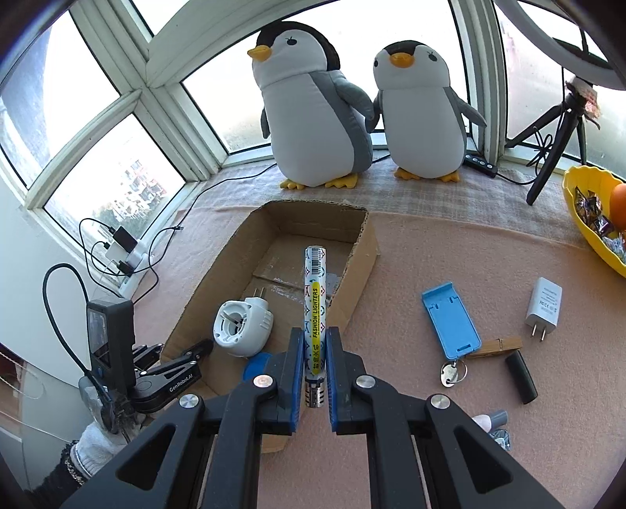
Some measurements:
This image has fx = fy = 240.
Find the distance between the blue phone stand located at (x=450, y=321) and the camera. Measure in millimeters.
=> 199 millimeters
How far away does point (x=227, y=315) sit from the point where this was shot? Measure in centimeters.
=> 24.6 centimeters
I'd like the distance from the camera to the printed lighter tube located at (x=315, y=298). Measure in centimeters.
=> 10.9 centimeters
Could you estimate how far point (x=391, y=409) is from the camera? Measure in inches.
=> 2.4 inches
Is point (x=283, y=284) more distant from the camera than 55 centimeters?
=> no
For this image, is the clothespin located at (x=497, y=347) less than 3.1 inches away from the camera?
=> no
